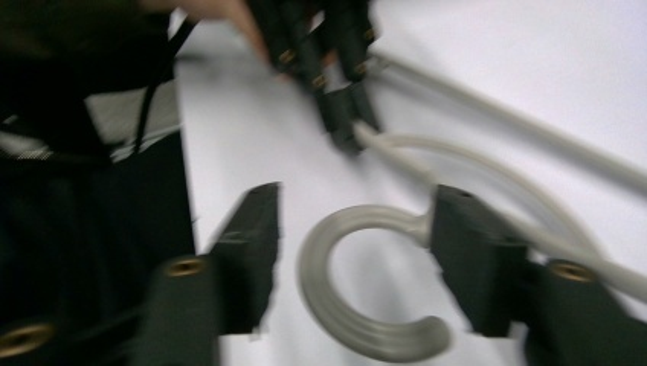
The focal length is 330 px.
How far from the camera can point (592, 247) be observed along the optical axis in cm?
17.3

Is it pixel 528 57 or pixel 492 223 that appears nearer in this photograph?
pixel 492 223

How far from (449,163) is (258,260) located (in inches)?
6.82

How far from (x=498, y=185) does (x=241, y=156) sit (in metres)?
0.174

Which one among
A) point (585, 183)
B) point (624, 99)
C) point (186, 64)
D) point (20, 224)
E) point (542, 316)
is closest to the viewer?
point (542, 316)

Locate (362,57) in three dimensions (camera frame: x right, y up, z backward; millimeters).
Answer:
(24, 77, -204)

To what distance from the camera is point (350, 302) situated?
6.81 inches

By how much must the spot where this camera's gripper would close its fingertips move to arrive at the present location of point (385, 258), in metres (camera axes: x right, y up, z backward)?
(0.026, -0.036, -0.072)

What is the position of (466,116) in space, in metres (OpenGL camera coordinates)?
(0.104, 0.048, -0.241)

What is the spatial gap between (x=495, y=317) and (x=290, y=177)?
16.8cm

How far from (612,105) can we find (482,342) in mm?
196

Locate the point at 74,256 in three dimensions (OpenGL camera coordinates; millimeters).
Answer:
(-196, -59, -260)

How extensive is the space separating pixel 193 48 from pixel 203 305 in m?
0.343

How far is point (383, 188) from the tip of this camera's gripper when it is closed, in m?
0.105

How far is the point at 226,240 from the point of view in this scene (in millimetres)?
76

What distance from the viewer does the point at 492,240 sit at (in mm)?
72

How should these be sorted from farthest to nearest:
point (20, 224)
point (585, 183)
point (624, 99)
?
point (20, 224) → point (624, 99) → point (585, 183)

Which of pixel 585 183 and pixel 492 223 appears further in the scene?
pixel 585 183

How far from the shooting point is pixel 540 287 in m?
0.066

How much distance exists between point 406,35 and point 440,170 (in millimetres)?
160

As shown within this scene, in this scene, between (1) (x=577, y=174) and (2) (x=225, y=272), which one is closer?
(2) (x=225, y=272)

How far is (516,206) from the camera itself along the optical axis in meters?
0.194

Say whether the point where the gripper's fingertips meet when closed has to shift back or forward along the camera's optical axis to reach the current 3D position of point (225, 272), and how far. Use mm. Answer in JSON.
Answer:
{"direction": "back", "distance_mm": 37}

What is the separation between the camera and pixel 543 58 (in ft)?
0.879

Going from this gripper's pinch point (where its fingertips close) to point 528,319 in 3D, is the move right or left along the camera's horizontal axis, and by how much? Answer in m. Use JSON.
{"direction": "right", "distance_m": 0.034}

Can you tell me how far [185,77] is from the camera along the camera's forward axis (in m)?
0.313

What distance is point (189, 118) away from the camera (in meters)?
0.276
